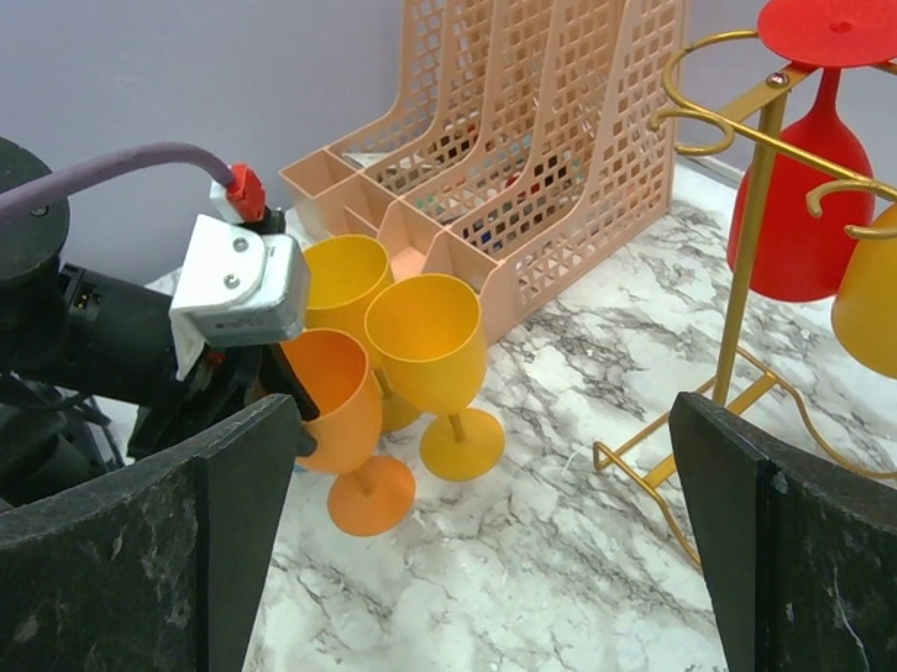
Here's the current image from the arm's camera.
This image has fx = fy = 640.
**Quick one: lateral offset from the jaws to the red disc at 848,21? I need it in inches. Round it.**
6 in right.

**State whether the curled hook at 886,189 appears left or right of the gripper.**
Right.

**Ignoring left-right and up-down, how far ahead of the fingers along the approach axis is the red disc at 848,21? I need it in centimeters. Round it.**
21 cm.

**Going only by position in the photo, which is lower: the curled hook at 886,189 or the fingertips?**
The fingertips.

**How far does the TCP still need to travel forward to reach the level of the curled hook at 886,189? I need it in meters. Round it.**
0.10 m.

